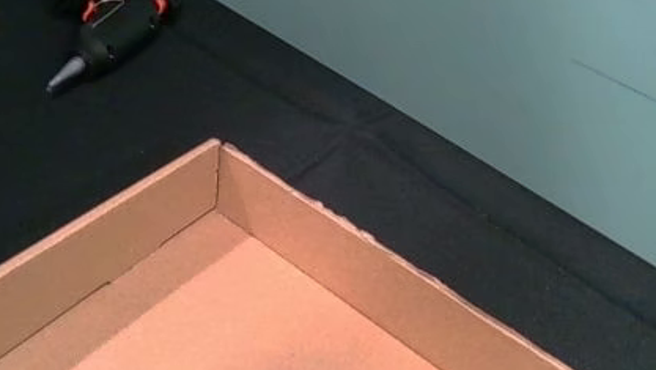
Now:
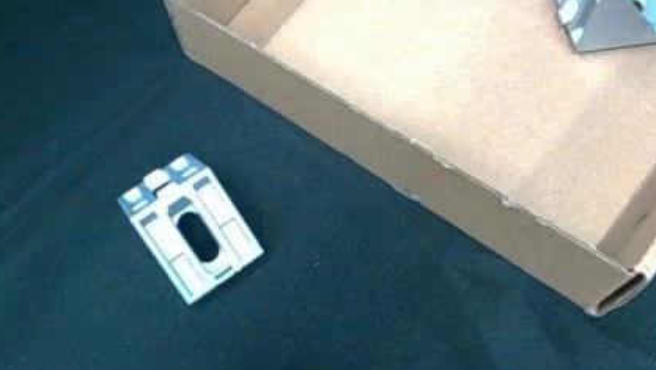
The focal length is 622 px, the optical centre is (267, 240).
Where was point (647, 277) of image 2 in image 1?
out of view
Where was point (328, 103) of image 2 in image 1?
out of view
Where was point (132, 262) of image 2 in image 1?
out of view
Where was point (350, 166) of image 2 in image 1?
out of view
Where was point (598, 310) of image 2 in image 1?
out of view
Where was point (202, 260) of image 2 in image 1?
out of view
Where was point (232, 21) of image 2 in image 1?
out of view
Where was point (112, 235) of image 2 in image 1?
out of view
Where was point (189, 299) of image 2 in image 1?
out of view
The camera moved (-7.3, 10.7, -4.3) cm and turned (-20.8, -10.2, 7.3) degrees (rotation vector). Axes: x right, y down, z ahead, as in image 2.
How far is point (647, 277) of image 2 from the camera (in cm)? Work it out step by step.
Same point in image 1: out of view, so can't triangulate
Depth by eye ≈ 18.1 cm
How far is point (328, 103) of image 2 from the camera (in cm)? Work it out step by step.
Same point in image 1: out of view, so can't triangulate
Depth by eye ≈ 22.5 cm
